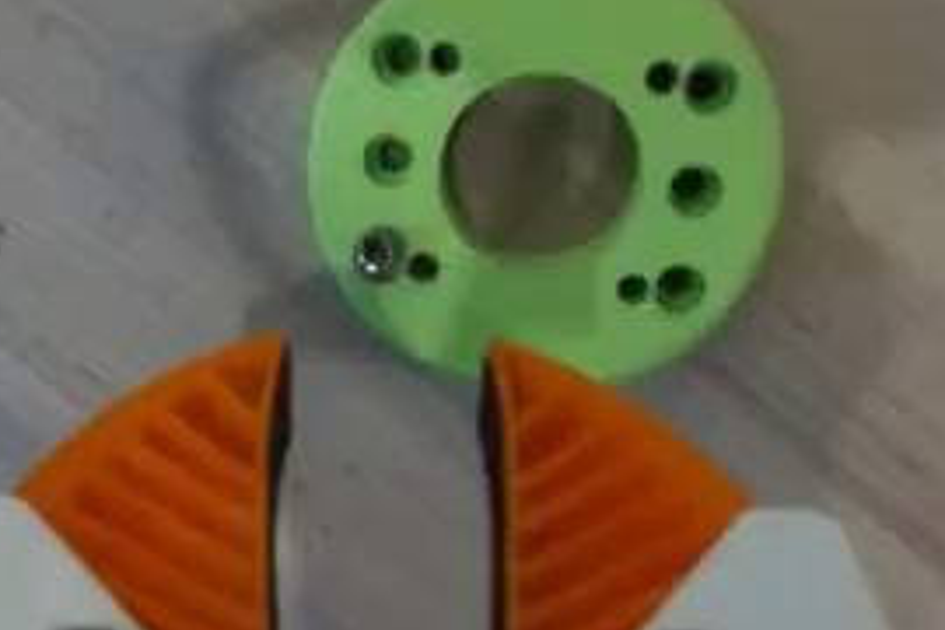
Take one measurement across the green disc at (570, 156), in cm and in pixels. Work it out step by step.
Real size ≈ 8.9 cm
Edges: (309, 143), (781, 167)
Apparent size = √((781 − 309)² + (167 − 143)²) = 473 px
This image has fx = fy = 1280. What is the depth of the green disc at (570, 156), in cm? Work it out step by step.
Depth = focal length × real size / apparent size = 1280 × 8.9 / 473 = 24.1 cm
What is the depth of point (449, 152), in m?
0.256
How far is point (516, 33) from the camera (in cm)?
24.1
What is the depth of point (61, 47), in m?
0.263
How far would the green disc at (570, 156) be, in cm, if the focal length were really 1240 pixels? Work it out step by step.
Depth = focal length × real size / apparent size = 1240 × 8.9 / 473 = 23.3 cm
